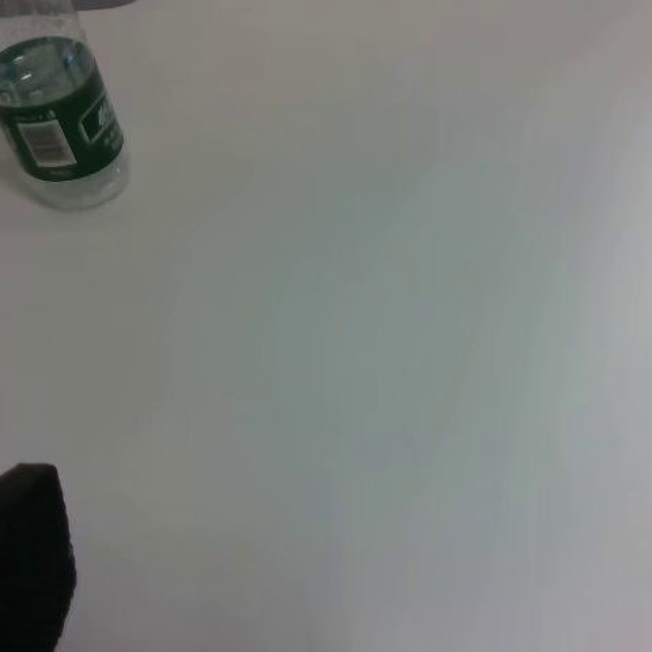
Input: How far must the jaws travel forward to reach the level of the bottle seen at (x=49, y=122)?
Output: Around 31.3 centimeters to go.
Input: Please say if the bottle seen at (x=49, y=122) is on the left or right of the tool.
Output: My answer: left.
